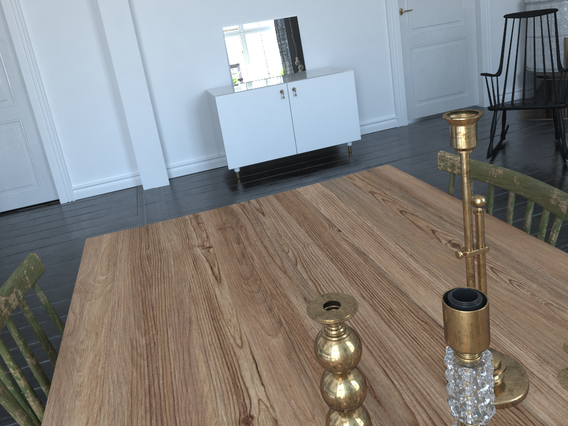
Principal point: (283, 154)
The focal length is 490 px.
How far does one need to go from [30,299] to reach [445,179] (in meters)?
2.70

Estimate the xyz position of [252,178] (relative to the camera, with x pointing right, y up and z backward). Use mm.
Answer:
(-268, -202, -4099)

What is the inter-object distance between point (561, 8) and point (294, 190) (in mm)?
4222

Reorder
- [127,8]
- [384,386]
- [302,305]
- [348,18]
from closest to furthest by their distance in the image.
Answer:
[384,386]
[302,305]
[127,8]
[348,18]

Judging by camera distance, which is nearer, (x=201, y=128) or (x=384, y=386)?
(x=384, y=386)

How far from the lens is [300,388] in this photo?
763 millimetres

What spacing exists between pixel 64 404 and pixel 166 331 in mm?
214

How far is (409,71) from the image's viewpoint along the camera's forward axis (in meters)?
4.99

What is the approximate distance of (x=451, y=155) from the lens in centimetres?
139

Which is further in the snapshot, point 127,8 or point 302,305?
point 127,8

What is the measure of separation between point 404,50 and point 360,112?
77cm

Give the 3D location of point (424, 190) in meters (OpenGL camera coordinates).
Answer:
(0.41, -0.11, -1.44)

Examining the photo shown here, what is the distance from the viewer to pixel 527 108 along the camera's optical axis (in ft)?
11.4

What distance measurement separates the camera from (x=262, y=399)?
752 millimetres

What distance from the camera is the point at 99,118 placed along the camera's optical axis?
4.18 m

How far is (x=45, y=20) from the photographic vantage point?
3902 mm

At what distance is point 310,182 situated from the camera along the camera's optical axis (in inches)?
150

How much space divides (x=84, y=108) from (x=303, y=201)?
10.5ft

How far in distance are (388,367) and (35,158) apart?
13.4 ft

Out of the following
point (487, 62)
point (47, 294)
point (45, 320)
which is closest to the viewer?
point (45, 320)

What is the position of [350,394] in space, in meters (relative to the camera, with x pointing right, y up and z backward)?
(0.07, -0.27, -0.54)

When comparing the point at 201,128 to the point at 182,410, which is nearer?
the point at 182,410

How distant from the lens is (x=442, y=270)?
1020 millimetres
